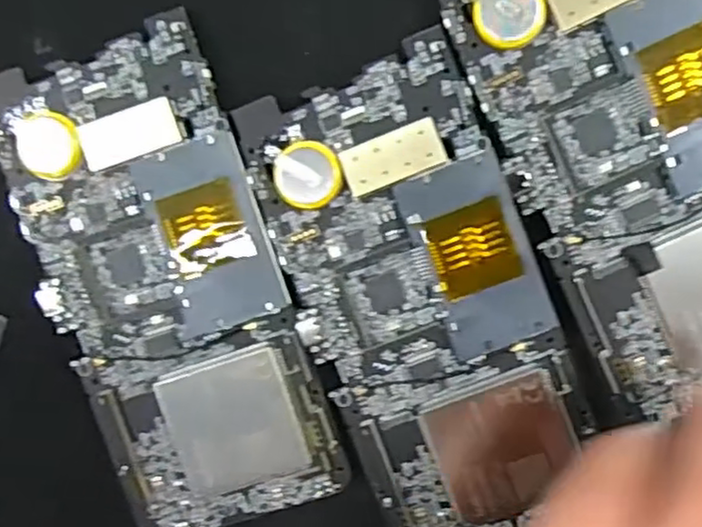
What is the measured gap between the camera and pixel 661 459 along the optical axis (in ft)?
0.43

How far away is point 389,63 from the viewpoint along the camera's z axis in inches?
7.94

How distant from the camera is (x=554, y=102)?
0.19 metres

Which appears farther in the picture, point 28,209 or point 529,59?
point 28,209

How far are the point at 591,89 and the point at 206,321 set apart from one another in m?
0.14

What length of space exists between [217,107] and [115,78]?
32mm

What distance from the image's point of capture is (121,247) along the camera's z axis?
0.715 feet

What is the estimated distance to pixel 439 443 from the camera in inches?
8.08

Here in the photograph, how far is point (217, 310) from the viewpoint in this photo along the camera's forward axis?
0.698 feet

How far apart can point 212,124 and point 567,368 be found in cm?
13.2

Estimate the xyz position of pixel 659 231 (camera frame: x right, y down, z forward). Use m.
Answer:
(0.092, -0.010, 0.192)

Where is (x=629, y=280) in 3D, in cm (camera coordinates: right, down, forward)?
(8.4, 0.5, 19.5)

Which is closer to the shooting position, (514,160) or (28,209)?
(514,160)

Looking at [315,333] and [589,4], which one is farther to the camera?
[315,333]

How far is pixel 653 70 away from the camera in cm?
18.6

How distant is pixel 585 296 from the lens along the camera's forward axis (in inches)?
7.77

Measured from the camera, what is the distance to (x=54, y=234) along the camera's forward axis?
0.718 ft

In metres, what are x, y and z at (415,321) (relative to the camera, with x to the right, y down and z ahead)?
(0.020, 0.018, 0.206)

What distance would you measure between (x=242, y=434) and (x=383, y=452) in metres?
0.04

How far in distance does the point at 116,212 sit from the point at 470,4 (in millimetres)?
124
